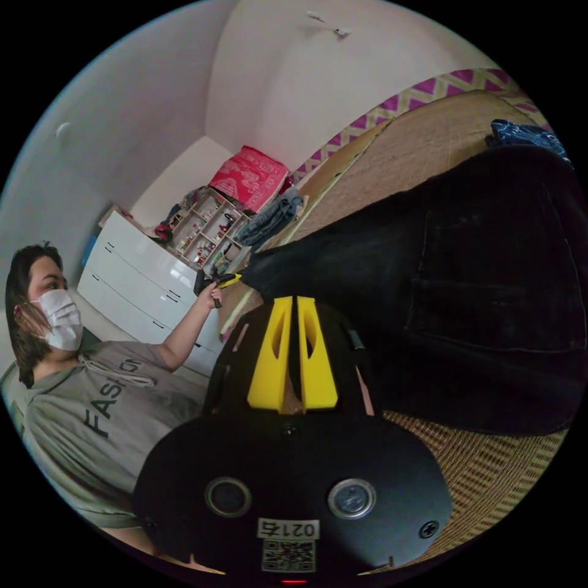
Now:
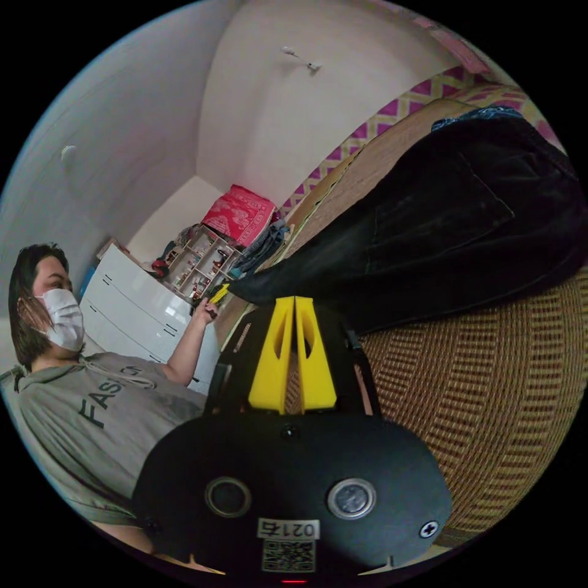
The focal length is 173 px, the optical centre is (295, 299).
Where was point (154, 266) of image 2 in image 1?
[157, 231]
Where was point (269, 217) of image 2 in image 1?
[281, 181]
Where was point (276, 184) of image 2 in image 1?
[291, 147]
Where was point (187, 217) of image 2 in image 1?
[194, 178]
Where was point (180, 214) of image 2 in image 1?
[186, 175]
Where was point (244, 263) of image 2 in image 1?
[250, 236]
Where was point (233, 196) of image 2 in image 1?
[243, 158]
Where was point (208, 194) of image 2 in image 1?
[217, 155]
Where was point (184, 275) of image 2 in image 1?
[188, 239]
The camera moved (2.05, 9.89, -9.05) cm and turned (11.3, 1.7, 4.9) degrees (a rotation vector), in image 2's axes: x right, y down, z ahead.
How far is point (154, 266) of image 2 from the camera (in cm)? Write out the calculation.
In image 1: (157, 231)
Lens distortion: too large to triangulate
Depth by eye ≈ 295.6 cm
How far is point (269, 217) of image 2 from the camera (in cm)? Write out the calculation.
In image 1: (281, 181)
Lens distortion: too large to triangulate
Depth by eye ≈ 340.8 cm
